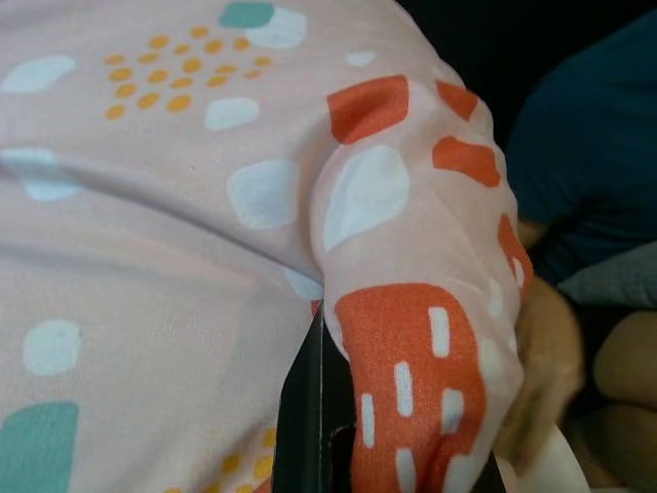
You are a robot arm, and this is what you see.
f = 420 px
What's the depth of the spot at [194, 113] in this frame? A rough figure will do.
About 0.11m.
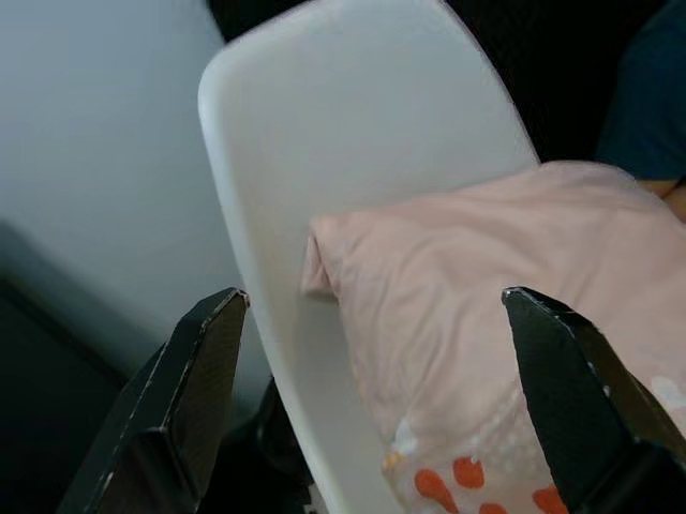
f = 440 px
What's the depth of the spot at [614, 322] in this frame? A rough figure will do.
About 0.35m.
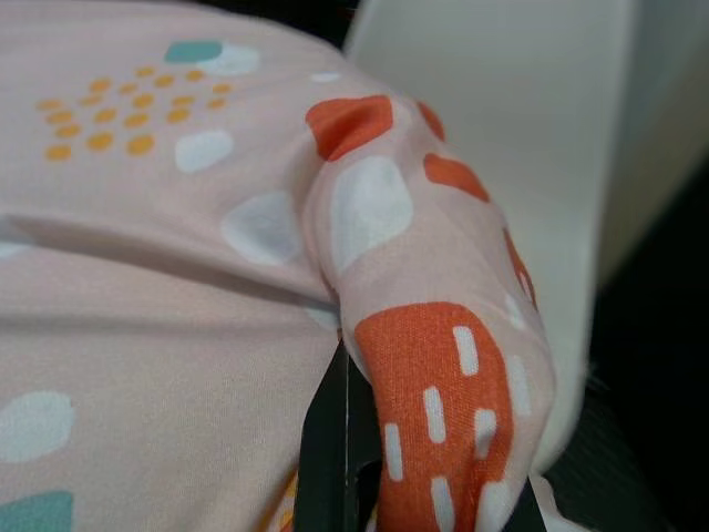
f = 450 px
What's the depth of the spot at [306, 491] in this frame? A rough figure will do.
About 0.06m.
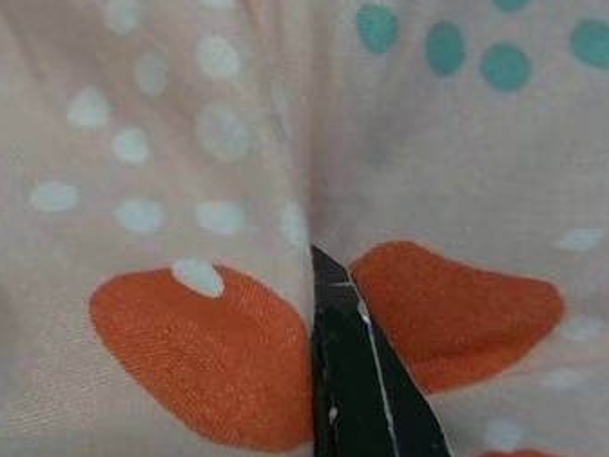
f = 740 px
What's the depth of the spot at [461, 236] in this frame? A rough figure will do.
About 0.10m.
